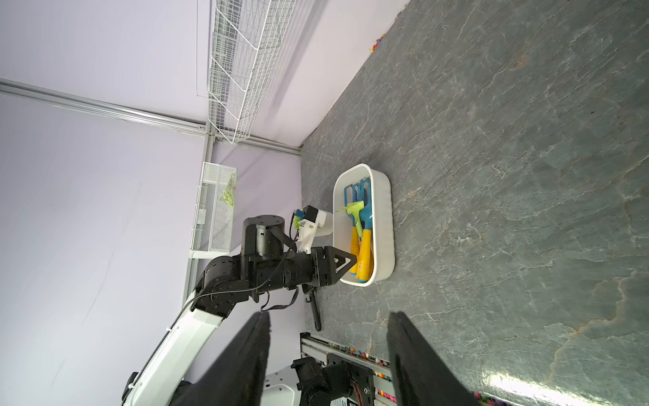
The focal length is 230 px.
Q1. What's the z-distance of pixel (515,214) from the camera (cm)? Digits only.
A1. 29.9

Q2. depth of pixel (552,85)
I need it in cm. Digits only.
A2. 27.8

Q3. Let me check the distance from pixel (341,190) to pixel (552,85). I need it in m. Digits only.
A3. 0.403

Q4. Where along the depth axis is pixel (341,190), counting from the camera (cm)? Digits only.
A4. 58.4

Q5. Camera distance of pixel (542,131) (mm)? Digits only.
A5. 282

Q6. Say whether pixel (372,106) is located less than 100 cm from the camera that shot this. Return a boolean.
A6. true

